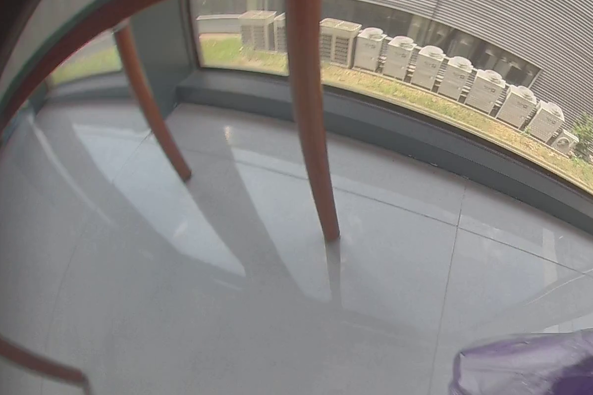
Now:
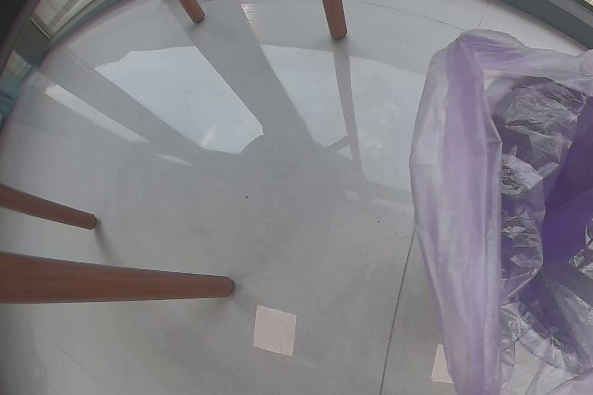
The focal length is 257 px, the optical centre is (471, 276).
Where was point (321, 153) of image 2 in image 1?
[327, 369]
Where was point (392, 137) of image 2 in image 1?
[393, 350]
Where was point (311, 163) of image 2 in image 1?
[318, 380]
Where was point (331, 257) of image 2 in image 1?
out of view
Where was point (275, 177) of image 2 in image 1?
[283, 392]
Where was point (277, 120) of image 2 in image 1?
[279, 330]
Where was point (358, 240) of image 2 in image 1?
out of view
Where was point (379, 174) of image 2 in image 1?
[384, 389]
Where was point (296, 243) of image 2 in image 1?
out of view
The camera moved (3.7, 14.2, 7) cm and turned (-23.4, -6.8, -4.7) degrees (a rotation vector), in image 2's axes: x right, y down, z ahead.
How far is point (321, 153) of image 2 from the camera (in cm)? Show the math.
In image 1: (327, 369)
Lens distortion: too large to triangulate
Depth ≈ 29.9 cm
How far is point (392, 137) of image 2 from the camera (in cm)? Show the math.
In image 1: (393, 350)
Lens distortion: too large to triangulate
Depth ≈ 32.8 cm
